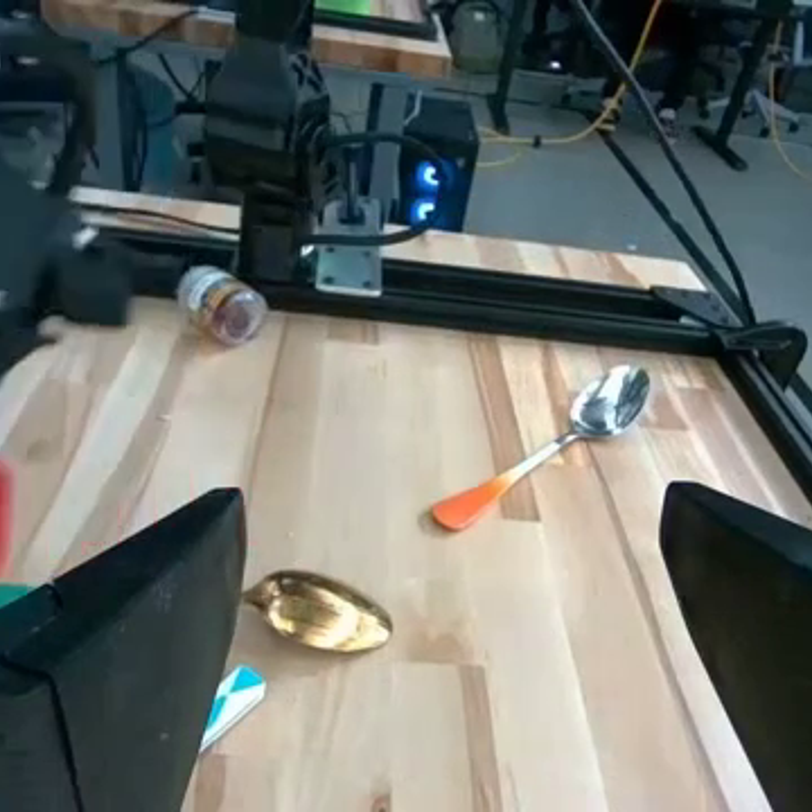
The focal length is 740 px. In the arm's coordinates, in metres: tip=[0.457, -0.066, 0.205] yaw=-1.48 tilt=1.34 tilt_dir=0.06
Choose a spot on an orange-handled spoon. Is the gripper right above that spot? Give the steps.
Orange-handled spoon: pixel (610, 404)
Going straight down, the gripper lands: below the picture
Error right in the picture ~ 0.146 m
Error up in the picture ~ 0.323 m
Picture right, in the arm's axes = (cos(yaw), sin(yaw)) = (cos(-1.48), sin(-1.48)) = (0.091, -0.996)
Picture up, in the arm's axes = (-sin(yaw), cos(yaw)) = (0.996, 0.091)
Move = error right * picture right + error up * picture up = 0.146 * (0.091, -0.996) + 0.323 * (0.996, 0.091) = (0.335, -0.116) m
New position = tip + move = (0.457, -0.066) + (0.335, -0.116) = (0.792, -0.182) m
Length of the move = sqrt(0.335**2 + (-0.116)**2) = 0.355 m
Lined up (within 0.02 m)? 0.355 >= 0.02, so no
